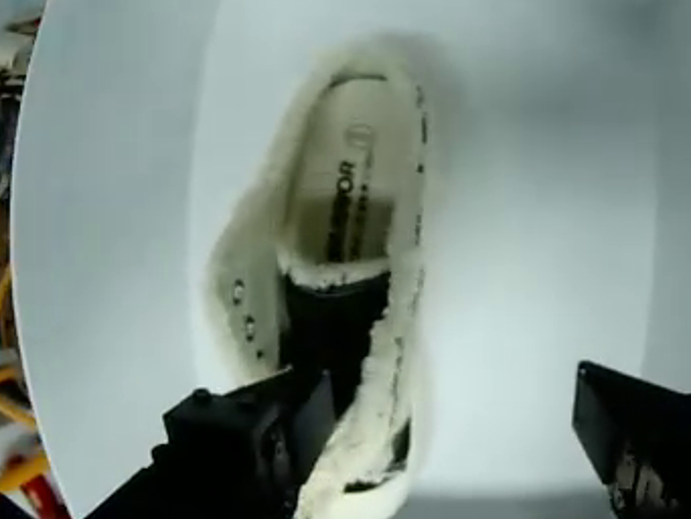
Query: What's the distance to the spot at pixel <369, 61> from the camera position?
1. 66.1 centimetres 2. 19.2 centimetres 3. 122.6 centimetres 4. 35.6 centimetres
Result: 2
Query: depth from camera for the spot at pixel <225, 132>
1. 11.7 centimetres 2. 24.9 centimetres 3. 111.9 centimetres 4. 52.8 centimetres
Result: 2
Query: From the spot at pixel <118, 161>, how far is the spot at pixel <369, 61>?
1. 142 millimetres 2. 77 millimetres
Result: 1
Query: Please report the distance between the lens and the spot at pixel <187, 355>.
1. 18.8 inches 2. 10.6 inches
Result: 2
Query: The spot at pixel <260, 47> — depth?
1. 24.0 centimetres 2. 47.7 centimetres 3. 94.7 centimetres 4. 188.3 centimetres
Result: 1
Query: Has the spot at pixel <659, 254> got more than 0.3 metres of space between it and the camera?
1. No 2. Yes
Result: 1
